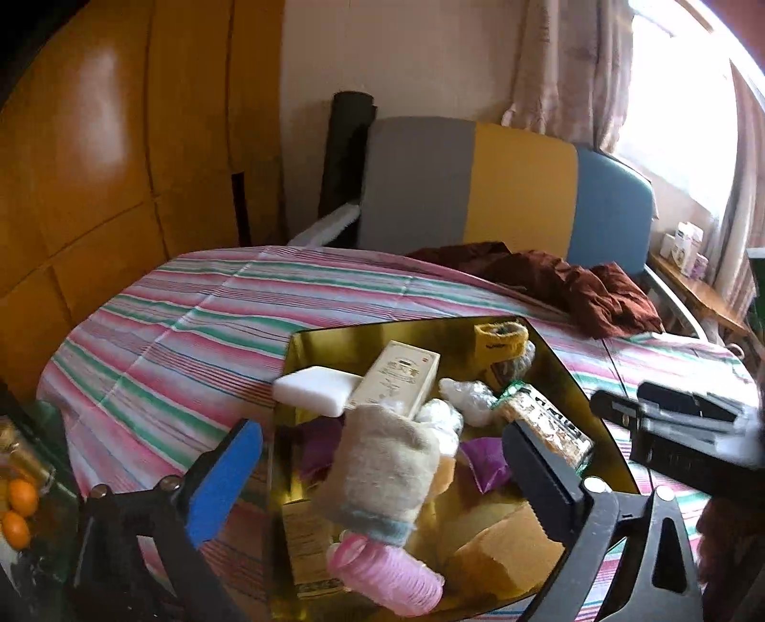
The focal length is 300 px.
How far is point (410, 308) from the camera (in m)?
0.426
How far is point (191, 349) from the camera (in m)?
0.343
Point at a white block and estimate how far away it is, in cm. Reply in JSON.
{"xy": [316, 388], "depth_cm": 22.5}
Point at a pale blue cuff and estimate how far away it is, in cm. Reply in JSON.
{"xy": [383, 464], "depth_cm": 13.6}
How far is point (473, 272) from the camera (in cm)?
53.3
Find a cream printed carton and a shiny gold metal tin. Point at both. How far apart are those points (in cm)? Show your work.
Cream printed carton: pixel (397, 378), depth ≈ 24.7 cm
Shiny gold metal tin: pixel (560, 371), depth ≈ 25.6 cm
Gap across the image ≈ 16.7 cm
Depth gap = 25.6 − 24.7 = 0.9 cm
Total distance = √(gap across the image² + depth gap²) = √(16.7² + 0.9²) = 16.7 cm
